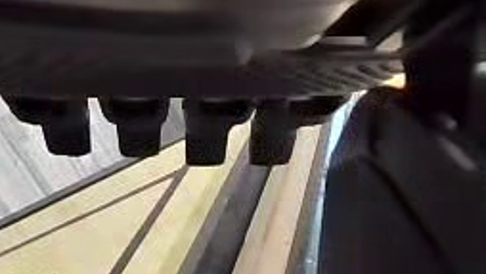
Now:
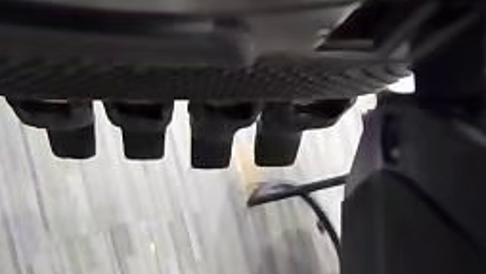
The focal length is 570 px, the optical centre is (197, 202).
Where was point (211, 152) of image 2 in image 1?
on the gripper
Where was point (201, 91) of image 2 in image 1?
on the gripper
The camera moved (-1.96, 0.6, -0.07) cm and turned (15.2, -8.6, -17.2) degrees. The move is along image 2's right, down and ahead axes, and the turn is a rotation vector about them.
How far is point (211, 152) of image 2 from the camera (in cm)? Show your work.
Same point in image 1: it moves with the camera, so can't triangulate
Depth by eye ≈ 11.1 cm
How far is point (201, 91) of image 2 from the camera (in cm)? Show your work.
Same point in image 1: it moves with the camera, so can't triangulate
Depth by eye ≈ 7.7 cm
